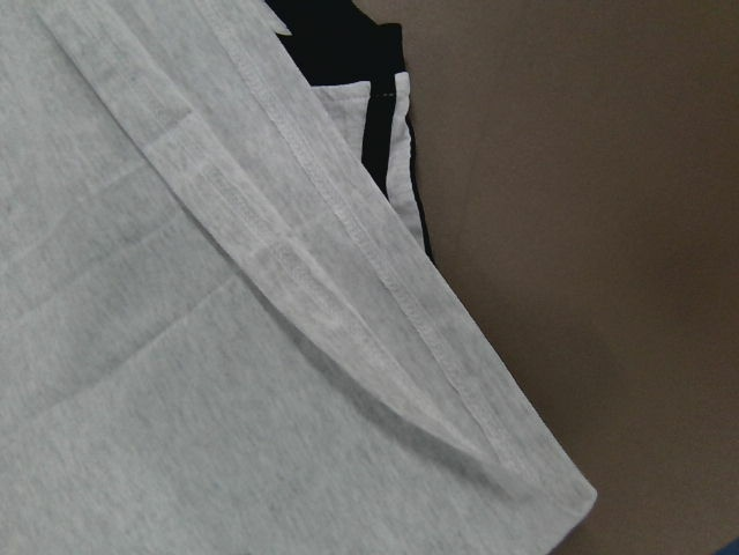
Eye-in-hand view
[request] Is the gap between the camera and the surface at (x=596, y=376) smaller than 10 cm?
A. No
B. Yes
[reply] A. No
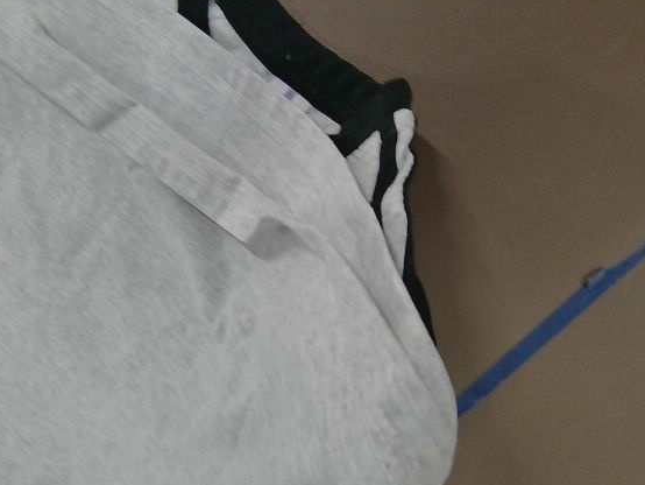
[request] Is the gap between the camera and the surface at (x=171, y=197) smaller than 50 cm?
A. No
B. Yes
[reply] B. Yes
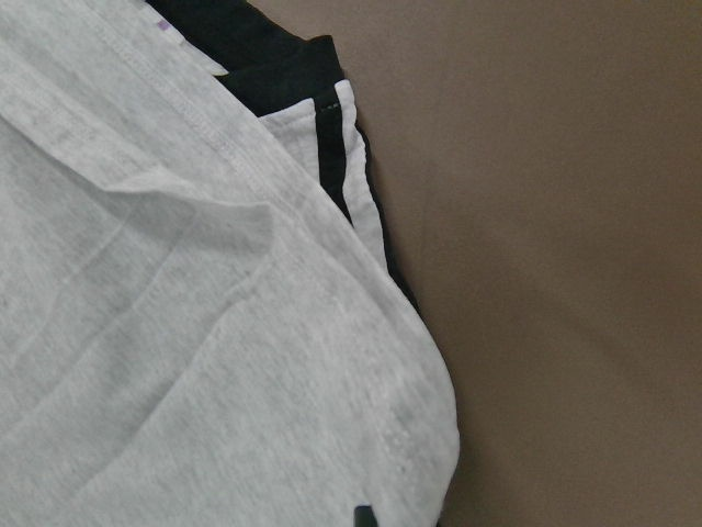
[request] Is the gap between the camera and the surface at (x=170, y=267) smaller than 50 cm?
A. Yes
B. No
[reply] A. Yes
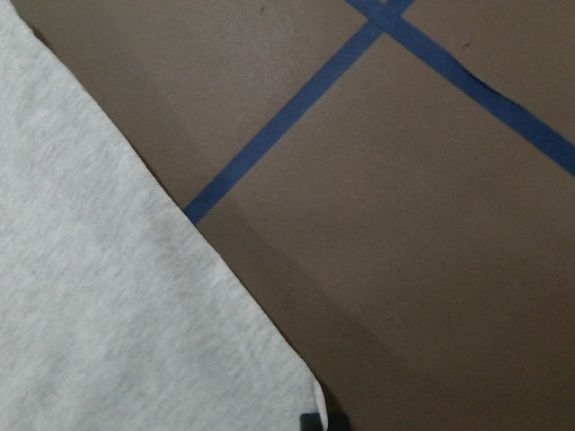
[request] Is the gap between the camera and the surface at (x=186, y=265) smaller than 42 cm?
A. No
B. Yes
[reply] B. Yes
